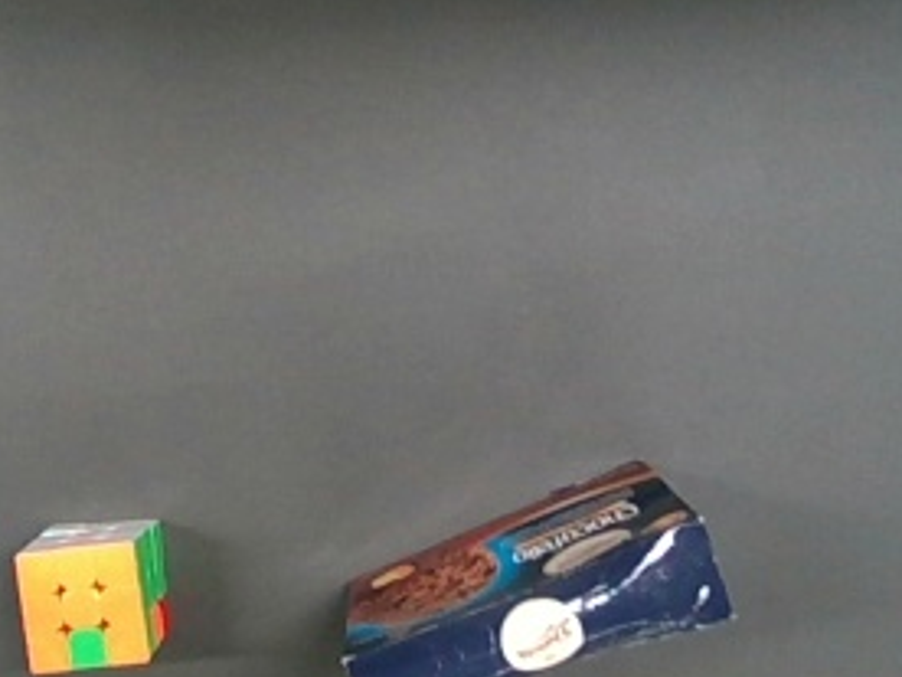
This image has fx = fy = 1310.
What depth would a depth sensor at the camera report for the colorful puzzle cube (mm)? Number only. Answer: 568
